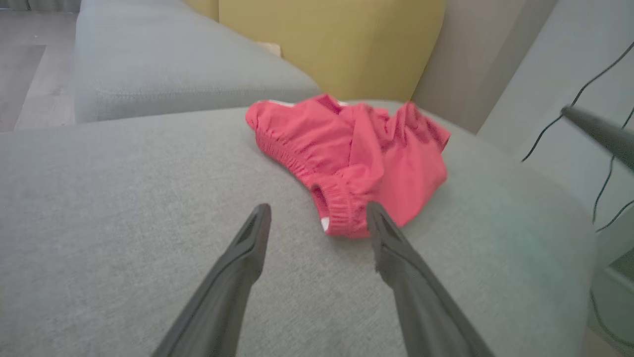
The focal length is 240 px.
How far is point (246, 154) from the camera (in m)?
0.254
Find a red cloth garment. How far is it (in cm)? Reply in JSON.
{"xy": [359, 154], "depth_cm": 21.6}
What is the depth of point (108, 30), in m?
0.617
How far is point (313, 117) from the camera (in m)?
0.245
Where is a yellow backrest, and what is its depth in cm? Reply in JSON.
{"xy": [359, 42], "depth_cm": 62.8}
